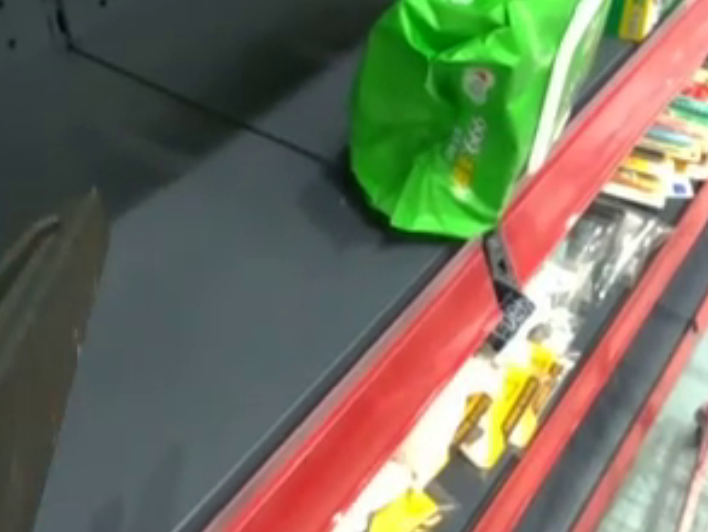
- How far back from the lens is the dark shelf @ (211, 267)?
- 36.0 centimeters
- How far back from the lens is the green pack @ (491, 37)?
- 29.6 centimeters
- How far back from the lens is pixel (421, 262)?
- 35.9 centimeters
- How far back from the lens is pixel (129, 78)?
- 48.1 centimeters
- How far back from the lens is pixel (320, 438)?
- 30.1 centimeters
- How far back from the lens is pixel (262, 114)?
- 44.6 centimeters
